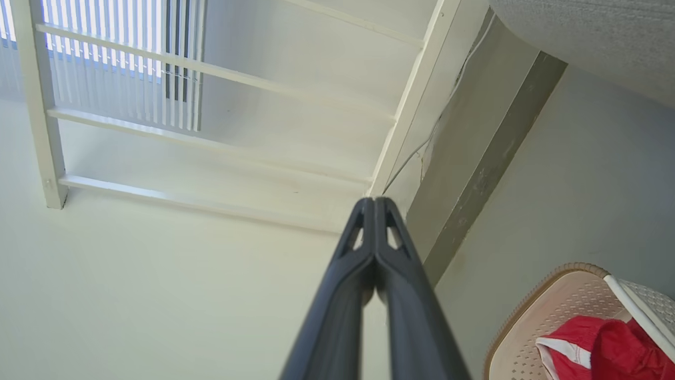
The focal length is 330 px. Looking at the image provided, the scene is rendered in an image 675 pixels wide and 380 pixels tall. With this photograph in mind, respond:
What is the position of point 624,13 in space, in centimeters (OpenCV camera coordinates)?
(16.9, -10.4, 17.1)

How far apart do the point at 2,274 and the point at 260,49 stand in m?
0.828

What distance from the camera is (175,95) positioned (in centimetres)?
85.3

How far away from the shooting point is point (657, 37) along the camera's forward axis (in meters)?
0.160

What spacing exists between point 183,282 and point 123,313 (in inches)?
6.07

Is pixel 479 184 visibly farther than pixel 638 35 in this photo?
Yes

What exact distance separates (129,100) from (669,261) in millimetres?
1107

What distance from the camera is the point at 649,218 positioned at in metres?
0.382

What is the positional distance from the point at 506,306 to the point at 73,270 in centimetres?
103.2

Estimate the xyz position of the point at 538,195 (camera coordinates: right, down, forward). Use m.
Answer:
(0.372, 0.010, 0.575)

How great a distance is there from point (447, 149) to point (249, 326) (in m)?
0.737

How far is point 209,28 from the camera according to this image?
2.521 ft

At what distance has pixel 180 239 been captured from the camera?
0.945 meters

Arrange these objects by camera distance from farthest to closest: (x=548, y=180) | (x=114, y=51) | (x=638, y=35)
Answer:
(x=114, y=51)
(x=548, y=180)
(x=638, y=35)

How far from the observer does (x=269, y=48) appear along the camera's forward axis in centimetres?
79.6

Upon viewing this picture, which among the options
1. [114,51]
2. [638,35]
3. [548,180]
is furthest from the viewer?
[114,51]

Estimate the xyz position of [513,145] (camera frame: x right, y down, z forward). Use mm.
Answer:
(374, -93, 663)

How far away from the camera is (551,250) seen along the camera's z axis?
20.88 inches

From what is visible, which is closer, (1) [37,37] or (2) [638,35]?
(2) [638,35]

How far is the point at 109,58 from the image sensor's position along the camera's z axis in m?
0.787

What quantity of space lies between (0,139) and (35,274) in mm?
365

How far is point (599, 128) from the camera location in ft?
1.544

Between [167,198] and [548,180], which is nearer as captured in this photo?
[548,180]
